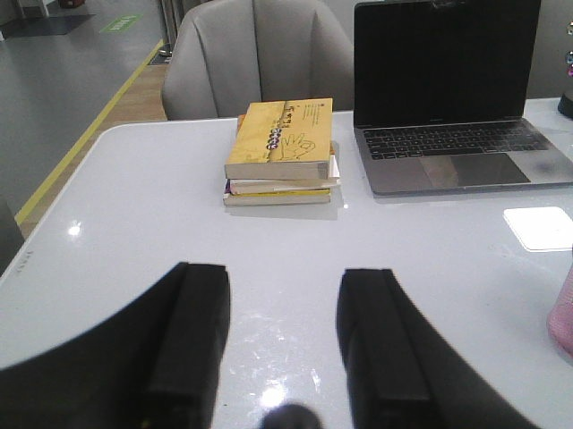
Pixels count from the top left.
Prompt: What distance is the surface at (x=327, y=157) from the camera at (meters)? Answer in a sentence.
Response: In this image, the depth of the surface at (x=327, y=157) is roughly 0.592 m.

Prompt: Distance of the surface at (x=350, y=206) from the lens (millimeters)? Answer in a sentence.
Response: From the viewpoint of this photo, the surface at (x=350, y=206) is 612 mm away.

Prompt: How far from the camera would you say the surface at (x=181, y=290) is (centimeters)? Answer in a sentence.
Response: The surface at (x=181, y=290) has a depth from the camera of 10.1 cm.

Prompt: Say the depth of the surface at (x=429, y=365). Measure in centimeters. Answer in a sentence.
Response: The z-distance from the camera to the surface at (x=429, y=365) is 7.8 cm.

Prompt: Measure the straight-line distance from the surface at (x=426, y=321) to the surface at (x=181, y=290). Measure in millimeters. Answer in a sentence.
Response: The distance from the surface at (x=426, y=321) to the surface at (x=181, y=290) is 54 mm.

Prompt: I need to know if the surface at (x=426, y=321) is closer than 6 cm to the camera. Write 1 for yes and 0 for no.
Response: 0

